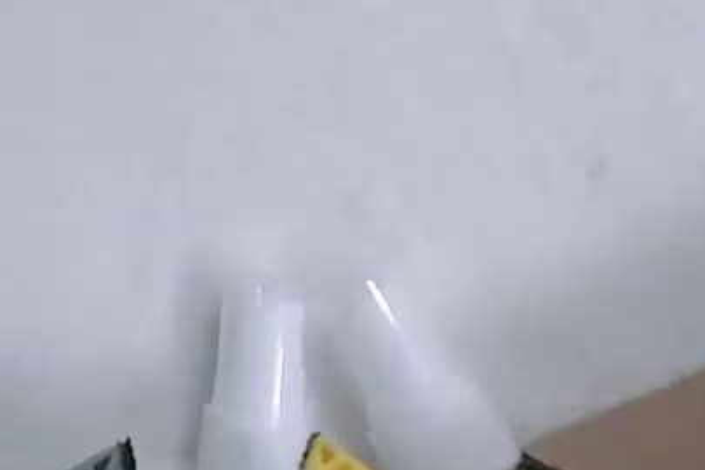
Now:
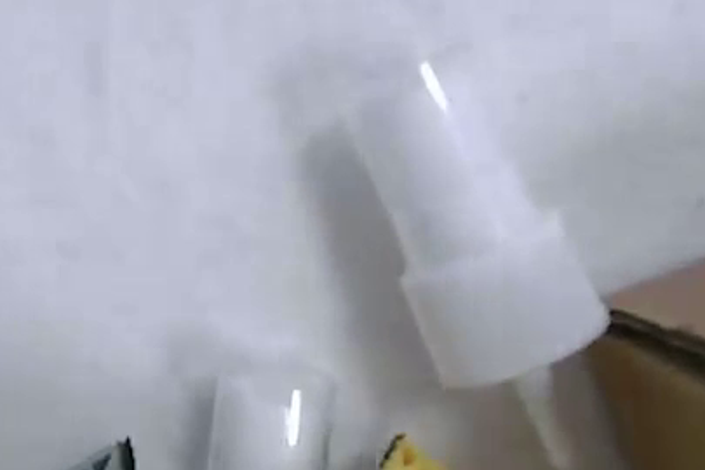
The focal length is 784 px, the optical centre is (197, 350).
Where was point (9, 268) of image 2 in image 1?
[70, 419]
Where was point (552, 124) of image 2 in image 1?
[487, 298]
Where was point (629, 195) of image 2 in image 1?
[554, 351]
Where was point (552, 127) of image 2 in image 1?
[487, 301]
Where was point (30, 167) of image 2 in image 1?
[87, 341]
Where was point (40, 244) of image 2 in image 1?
[94, 399]
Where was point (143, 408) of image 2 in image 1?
out of view
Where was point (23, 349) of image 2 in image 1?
out of view
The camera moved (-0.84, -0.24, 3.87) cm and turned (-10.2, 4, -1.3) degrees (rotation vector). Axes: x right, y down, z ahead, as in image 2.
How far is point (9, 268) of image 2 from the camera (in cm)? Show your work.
Same point in image 1: (70, 419)
Lens distortion: small
Corrected for the turn = (70, 419) rotated by (10.2, -4, 1.3) degrees = (13, 275)
Disparity in y = 275 - 268 = 7 px, too small to triangulate
Depth ≈ 15.1 cm
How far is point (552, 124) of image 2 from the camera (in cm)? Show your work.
Same point in image 1: (487, 298)
Lens distortion: small
Corrected for the turn = (487, 298) rotated by (10.2, -4, 1.3) degrees = (436, 164)
Disparity in x = 436 - 552 = -116 px
Pixels from centre = 436 - 197 = 239 px
Depth = (focal length × move right - pixels from centre × move ahead) / disparity = (784 × (-0.84) - 239 × 3.87) / (-116) = (-658.56 - 924.93) / (-116) = -1583.49 / (-116) = 13.7 cm
